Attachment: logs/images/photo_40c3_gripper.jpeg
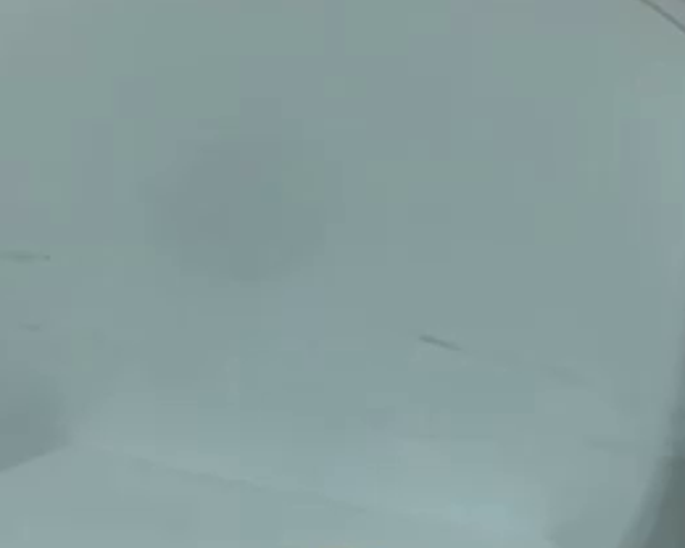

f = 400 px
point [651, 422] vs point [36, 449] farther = point [651, 422]
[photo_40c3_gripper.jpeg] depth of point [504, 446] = 625 millimetres
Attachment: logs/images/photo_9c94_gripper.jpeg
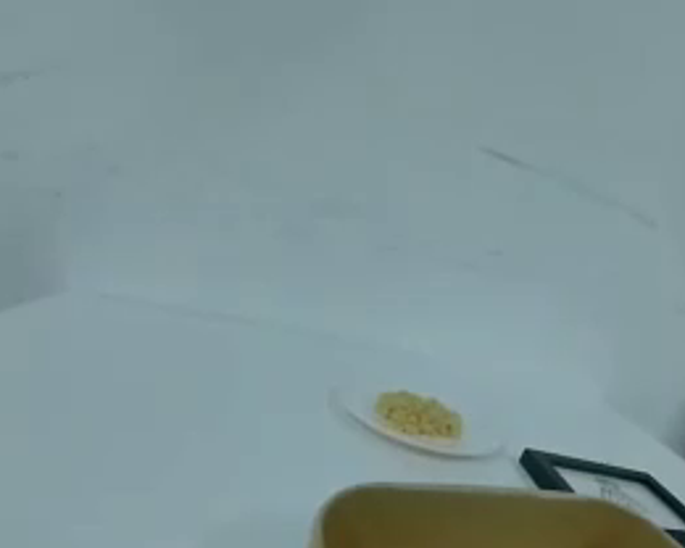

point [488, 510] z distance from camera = 123 millimetres
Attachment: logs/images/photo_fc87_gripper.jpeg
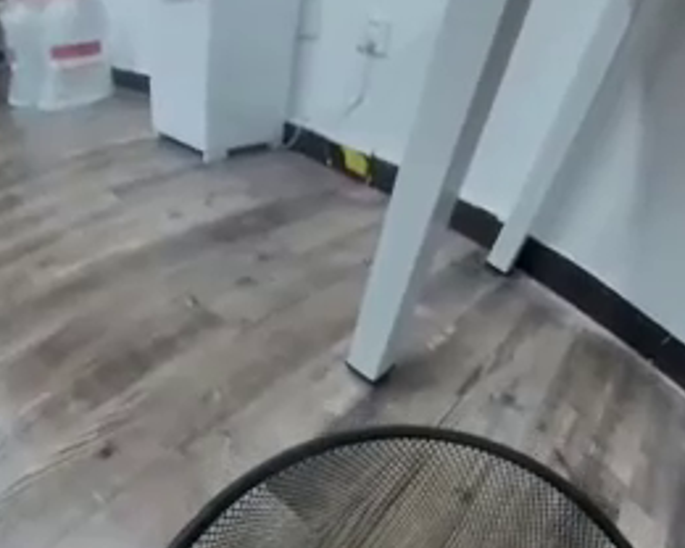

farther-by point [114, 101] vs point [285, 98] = 369 millimetres
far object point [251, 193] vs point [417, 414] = point [251, 193]
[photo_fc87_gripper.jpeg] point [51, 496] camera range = 332 millimetres
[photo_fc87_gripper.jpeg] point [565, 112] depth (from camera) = 716 millimetres
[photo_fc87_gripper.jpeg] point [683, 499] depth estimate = 457 millimetres
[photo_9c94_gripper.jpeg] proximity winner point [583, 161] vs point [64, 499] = point [64, 499]
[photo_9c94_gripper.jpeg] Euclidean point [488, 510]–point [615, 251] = 616 millimetres
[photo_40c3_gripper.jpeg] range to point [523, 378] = 656 millimetres
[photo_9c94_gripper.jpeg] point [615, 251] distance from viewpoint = 586 millimetres
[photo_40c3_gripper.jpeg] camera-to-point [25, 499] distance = 350 millimetres
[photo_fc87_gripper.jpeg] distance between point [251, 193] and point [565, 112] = 681 millimetres
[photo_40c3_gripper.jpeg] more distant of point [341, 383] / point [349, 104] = point [349, 104]
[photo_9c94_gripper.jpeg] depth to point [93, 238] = 546 millimetres
